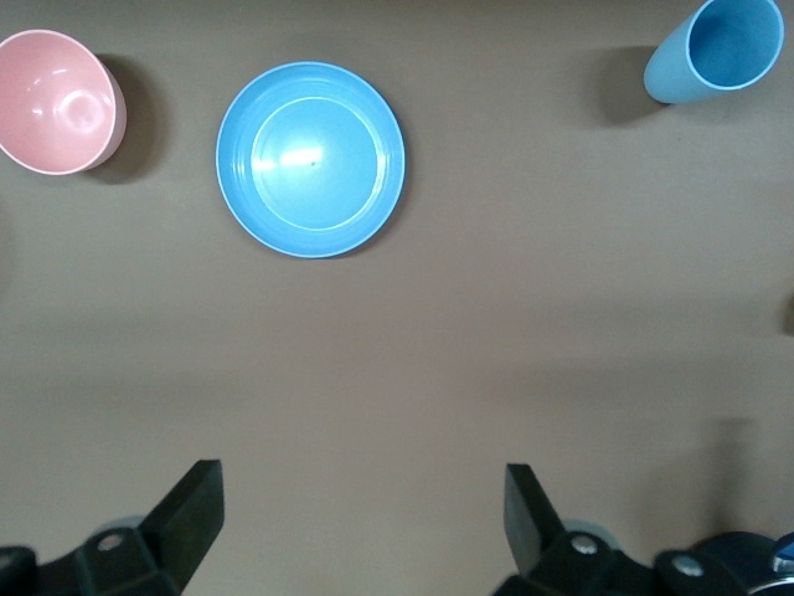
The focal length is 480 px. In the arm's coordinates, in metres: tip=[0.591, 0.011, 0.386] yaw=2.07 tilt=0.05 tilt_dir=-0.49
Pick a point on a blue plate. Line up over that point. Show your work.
Blue plate: pixel (310, 155)
Spot straight below the gripper: (402, 303)
Gap right in the image ≈ -0.097 m
Gap up in the image ≈ 0.162 m
Image right, in the arm's axes = (cos(yaw), sin(yaw)) = (cos(2.07), sin(2.07)) = (-0.479, 0.878)
Image up, in the arm's axes = (-sin(yaw), cos(yaw)) = (-0.878, -0.479)
Move = gap right × image right + gap up × image up = -0.097 × (-0.479, 0.878) + 0.162 × (-0.878, -0.479) = (-0.096, -0.163) m
New position = tip + move = (0.591, 0.011) + (-0.096, -0.163) = (0.495, -0.152) m
Length of the move = √((-0.096)² + (-0.163)²) = 0.189 m
Lined up before the move (within 0.02 m)? 0.189 ≥ 0.02, so no
